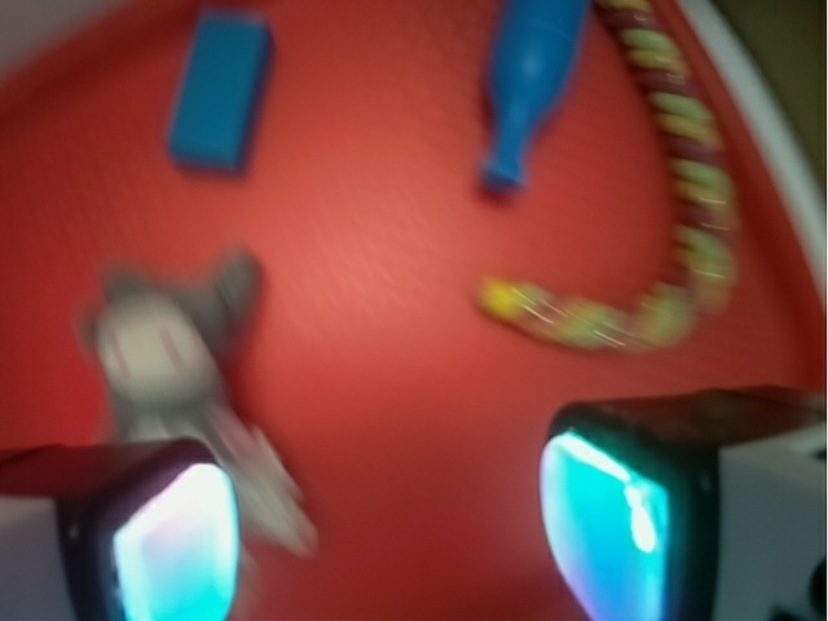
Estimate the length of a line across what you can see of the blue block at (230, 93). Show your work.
Physical size ≈ 2.9 cm
Edge pixels: (184, 81), (257, 100)
Apparent size = √((257 − 184)² + (100 − 81)²) = 75 px
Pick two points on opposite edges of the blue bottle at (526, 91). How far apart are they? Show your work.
Physical size ≈ 2.7 cm
Edge pixels: (489, 82), (559, 100)
Apparent size = √((559 − 489)² + (100 − 82)²) = 72 px
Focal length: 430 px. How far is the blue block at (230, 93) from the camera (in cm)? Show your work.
Depth = focal length × physical size / apparent size = 430 × 2.9 / 75 = 16.6 cm
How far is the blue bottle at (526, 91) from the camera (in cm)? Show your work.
Depth = focal length × physical size / apparent size = 430 × 2.7 / 72 = 16.1 cm
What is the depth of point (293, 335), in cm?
17.1
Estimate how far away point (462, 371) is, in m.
0.172
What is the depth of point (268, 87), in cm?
17.4
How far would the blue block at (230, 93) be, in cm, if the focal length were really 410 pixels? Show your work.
Depth = focal length × physical size / apparent size = 410 × 2.9 / 75 = 15.9 cm
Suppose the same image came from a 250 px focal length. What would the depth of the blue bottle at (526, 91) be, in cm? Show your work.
Depth = focal length × physical size / apparent size = 250 × 2.7 / 72 = 9.4 cm
